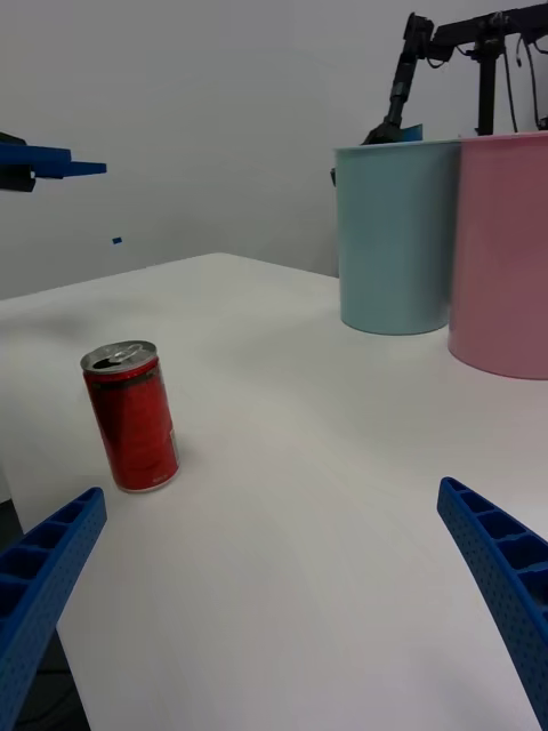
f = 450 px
Operator: What depth does the camera see the can located at <131, 416> at? Use m.
Robot: The depth is 0.305 meters.
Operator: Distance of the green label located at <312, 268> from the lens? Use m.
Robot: No green label in view, so I can't say.
Operator: Judging from the image, how far is point <397, 594> from point <59, 490>? Use m.
Robot: About 0.255 meters.
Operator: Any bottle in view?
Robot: No.
Operator: Report the depth value at point <379, 208>. Use m.
Robot: It's 0.506 meters away.
